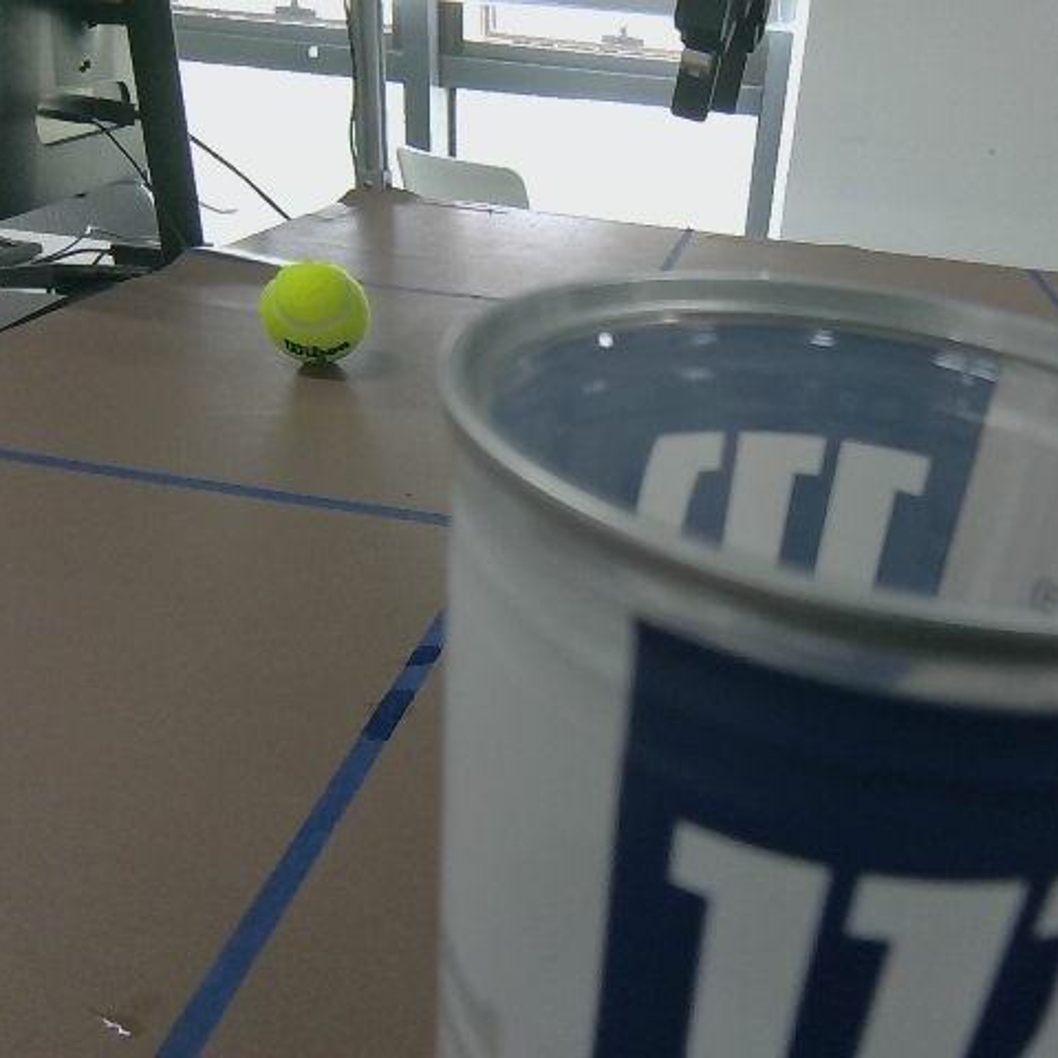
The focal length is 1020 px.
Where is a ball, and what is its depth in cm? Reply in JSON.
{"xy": [314, 298], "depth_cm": 66.0}
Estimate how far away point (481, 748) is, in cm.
14.5
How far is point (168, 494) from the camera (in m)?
0.510
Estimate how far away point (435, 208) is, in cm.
115.9
